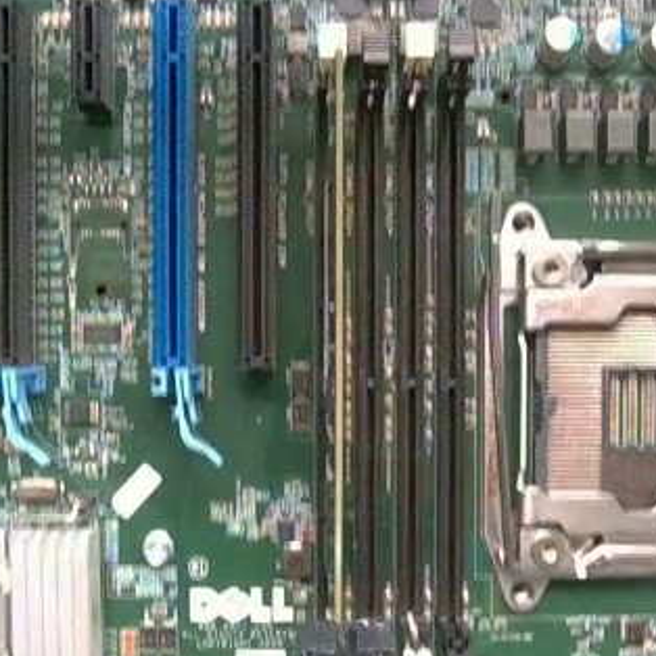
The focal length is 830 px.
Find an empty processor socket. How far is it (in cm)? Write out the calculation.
Position in the image: (636, 410)
Endpoints: (635, 243), (635, 577)
Apparent size = 577 - 243 = 334 px
Real size ≈ 8.4 cm
Depth = focal length × real size / apparent size = 830 × 8.4 / 334 = 20.9 cm
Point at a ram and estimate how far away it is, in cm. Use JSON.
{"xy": [337, 343], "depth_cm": 20.3}
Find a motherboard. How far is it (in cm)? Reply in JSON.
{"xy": [113, 218], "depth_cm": 20.8}
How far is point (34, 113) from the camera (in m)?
0.207
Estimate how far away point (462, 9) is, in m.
0.208
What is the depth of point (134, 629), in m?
0.209
